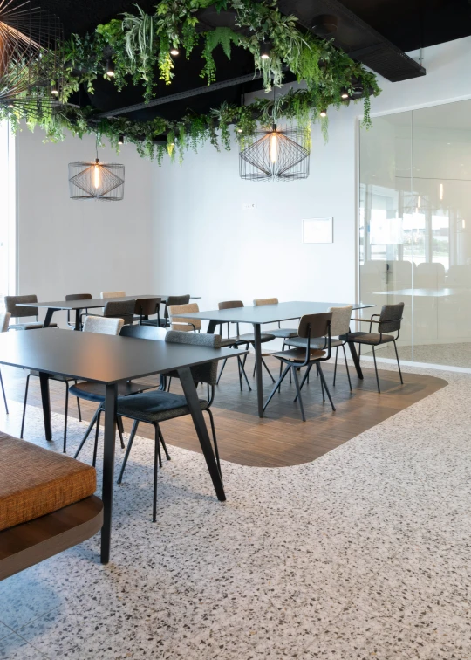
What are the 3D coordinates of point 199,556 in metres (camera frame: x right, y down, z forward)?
(-0.15, 0.96, 2.31)

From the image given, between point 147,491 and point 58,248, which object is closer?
point 147,491

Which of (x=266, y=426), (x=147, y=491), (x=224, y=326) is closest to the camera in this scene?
(x=147, y=491)

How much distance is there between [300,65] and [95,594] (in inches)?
194

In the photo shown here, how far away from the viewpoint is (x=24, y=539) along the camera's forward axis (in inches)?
64.0

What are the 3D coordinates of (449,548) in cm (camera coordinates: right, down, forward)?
(92, 94, 236)

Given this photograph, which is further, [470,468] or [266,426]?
[266,426]

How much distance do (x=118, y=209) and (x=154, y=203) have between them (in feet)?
2.35

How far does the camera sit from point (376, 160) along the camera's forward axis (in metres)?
7.05

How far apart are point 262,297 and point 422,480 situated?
539 centimetres

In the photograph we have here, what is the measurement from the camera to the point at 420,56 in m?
6.31

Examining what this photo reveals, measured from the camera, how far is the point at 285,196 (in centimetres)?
785

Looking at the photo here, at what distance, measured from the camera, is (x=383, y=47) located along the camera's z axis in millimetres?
5359

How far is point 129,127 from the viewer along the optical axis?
297 inches

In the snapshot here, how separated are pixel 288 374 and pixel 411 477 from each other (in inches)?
121

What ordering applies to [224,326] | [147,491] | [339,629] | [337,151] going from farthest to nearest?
[224,326], [337,151], [147,491], [339,629]

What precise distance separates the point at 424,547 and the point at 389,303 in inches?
199

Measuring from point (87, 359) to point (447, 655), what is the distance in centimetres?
192

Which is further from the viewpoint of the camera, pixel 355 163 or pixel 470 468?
pixel 355 163

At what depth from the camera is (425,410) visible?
462 centimetres

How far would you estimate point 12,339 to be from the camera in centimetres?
346

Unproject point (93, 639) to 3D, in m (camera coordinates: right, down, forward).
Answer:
(-0.47, 1.02, 1.79)

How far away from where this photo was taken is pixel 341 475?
3182 mm
